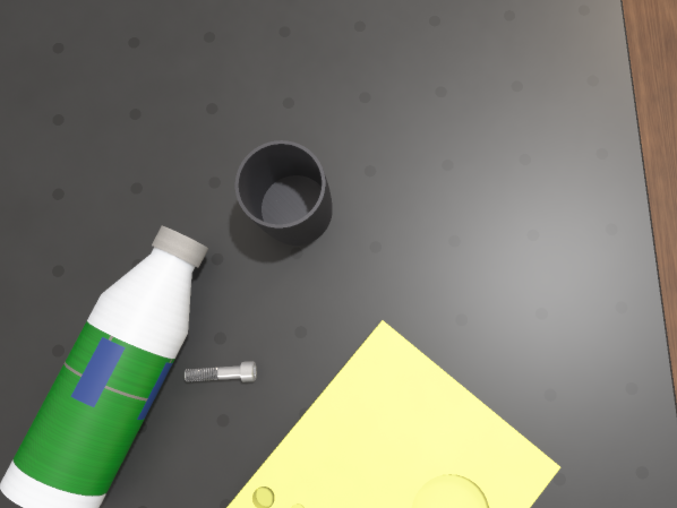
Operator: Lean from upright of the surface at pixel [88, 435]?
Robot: Around 63 degrees.
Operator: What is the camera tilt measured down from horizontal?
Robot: Around 78 degrees.
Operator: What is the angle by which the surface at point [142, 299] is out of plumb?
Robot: Around 66 degrees.
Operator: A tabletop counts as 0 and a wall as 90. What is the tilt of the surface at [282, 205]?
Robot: Around 0 degrees.
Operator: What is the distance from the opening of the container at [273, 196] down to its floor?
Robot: Around 0.055 metres.
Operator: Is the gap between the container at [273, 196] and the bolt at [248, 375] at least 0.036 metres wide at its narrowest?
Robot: Yes.
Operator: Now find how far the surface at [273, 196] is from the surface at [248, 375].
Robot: Around 0.113 metres.
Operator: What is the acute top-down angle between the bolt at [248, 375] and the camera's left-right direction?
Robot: Around 3 degrees.
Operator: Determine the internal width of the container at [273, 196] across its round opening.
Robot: Around 0.046 metres.
